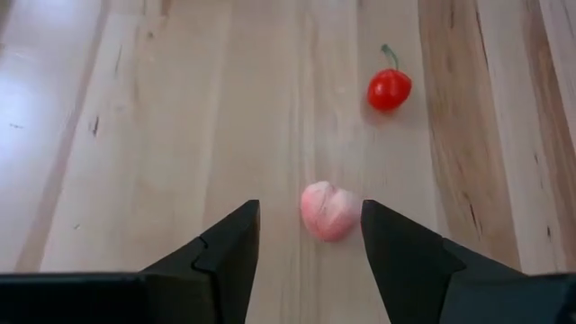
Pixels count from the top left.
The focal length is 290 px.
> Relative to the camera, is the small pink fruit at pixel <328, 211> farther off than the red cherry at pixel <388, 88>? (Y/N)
N
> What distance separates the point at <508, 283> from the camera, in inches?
1.8 inches
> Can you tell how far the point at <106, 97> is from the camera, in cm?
19.4 centimeters
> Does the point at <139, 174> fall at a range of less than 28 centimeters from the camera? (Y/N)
Y
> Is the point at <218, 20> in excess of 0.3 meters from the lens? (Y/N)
N
